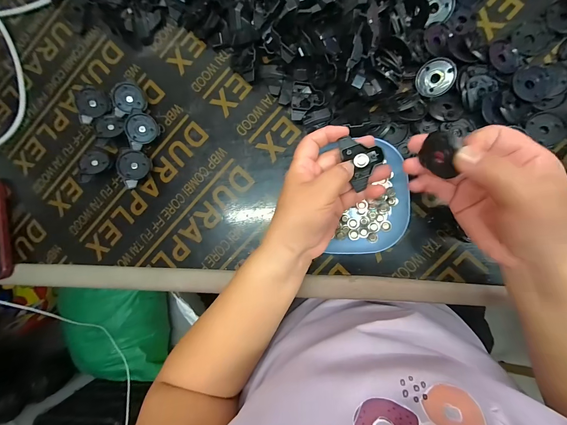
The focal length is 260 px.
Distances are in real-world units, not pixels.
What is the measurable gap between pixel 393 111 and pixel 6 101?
24.21 inches

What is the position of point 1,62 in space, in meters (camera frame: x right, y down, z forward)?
(-0.477, -0.253, 0.434)

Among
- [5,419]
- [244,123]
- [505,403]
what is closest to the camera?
[505,403]

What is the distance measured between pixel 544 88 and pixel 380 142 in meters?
0.191

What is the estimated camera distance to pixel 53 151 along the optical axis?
1.382ft

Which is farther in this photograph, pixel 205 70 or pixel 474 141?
pixel 205 70

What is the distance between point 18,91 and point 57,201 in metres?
0.202

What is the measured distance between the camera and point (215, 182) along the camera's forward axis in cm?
37.7

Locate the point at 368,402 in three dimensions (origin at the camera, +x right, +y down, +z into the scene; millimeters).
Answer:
(65, 147, 198)

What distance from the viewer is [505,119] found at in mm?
301

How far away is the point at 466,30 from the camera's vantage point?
0.317m

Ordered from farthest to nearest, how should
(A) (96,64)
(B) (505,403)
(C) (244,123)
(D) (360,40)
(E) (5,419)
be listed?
(E) (5,419), (A) (96,64), (C) (244,123), (D) (360,40), (B) (505,403)

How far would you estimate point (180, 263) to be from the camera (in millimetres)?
382

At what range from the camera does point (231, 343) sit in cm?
26.7

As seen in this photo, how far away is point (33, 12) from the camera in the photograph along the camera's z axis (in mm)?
431

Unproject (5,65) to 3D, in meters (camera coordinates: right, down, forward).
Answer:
(-0.469, -0.247, 0.433)

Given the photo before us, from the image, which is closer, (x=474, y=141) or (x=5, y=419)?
(x=474, y=141)

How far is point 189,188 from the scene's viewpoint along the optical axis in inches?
15.05

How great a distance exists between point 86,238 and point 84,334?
0.747 metres

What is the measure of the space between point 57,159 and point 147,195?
0.574 ft

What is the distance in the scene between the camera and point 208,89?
1.249ft

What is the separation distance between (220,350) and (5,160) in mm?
504

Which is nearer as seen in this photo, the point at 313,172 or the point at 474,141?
the point at 474,141
